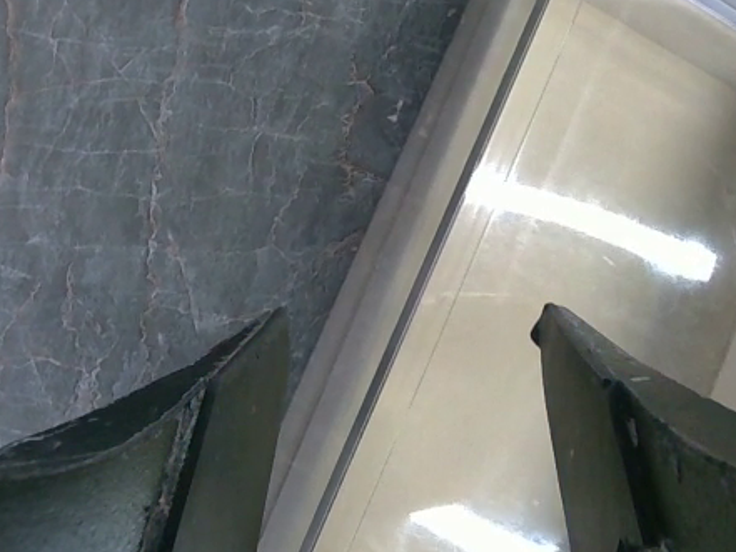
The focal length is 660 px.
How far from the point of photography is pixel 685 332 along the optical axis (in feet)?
0.735

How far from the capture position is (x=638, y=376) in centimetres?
10.2

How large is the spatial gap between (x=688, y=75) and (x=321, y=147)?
13.2 centimetres

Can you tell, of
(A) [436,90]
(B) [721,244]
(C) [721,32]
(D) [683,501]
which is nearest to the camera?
(D) [683,501]

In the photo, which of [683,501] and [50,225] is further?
[50,225]

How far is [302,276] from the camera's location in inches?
9.59

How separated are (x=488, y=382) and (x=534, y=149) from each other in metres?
0.077

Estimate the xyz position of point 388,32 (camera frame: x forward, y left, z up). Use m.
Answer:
(0.243, -0.007, 0.092)

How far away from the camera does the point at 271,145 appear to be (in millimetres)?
238

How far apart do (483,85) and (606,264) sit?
80mm

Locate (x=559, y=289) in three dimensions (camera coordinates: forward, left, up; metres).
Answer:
(0.212, -0.063, -0.004)

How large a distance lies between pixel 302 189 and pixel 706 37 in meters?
0.147

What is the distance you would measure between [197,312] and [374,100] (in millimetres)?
101

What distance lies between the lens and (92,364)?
0.233 meters

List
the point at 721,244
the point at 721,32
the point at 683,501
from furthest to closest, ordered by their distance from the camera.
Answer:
the point at 721,244, the point at 721,32, the point at 683,501

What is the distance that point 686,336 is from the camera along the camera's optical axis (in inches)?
8.84

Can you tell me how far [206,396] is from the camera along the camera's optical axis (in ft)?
0.324

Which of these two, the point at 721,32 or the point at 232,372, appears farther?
the point at 721,32

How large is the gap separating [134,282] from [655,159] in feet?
0.598

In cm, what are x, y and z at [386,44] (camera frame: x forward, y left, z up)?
(24.3, -0.7, 8.8)

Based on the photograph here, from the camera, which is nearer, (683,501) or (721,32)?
(683,501)

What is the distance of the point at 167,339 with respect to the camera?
0.237m

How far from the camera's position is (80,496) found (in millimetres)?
64
